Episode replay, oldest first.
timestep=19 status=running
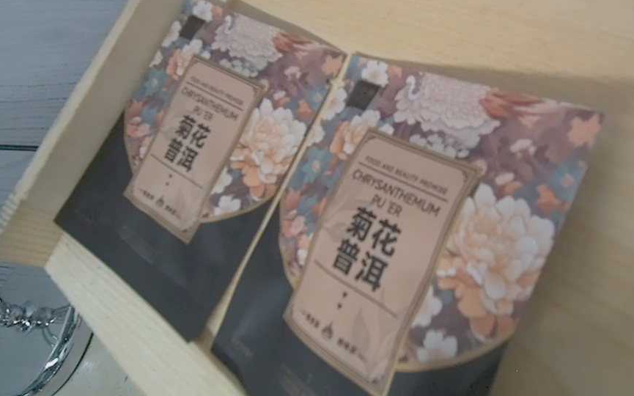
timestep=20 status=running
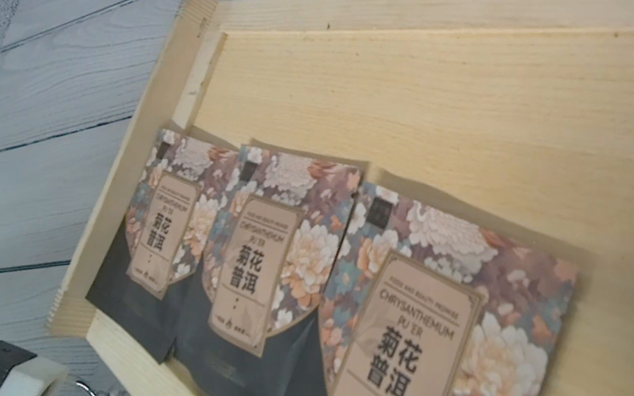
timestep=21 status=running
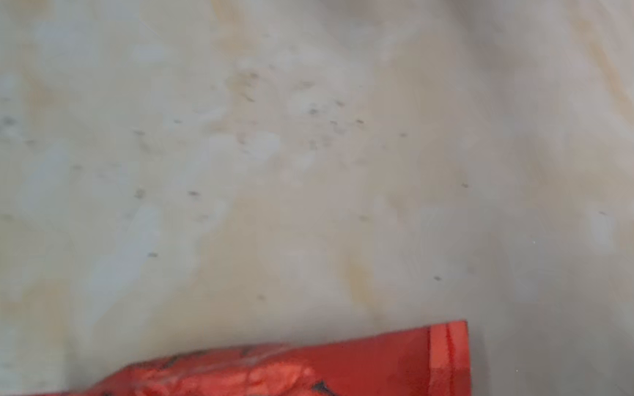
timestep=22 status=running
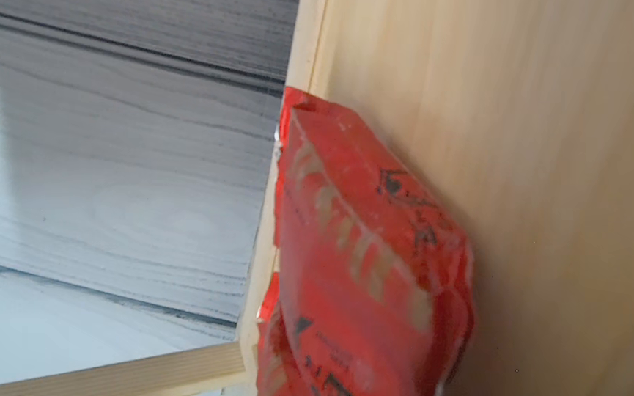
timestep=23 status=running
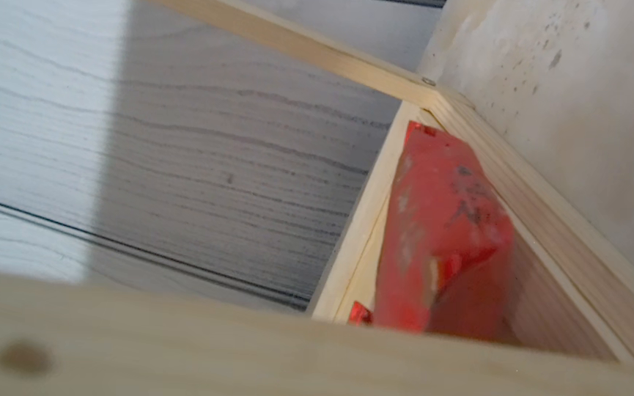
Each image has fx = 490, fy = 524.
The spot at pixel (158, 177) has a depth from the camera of 329 mm.
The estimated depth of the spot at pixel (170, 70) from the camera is 294 mm.
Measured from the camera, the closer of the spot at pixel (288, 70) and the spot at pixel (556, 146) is the spot at pixel (556, 146).
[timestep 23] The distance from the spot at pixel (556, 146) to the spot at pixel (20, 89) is 279 mm.
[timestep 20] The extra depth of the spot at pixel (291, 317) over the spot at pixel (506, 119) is 45 mm.
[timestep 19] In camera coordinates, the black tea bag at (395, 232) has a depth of 112 mm.
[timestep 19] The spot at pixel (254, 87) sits 158 mm from the camera.
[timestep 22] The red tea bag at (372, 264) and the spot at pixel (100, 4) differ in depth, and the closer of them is the red tea bag at (372, 264).
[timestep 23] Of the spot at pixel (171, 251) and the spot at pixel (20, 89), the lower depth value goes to the spot at pixel (20, 89).
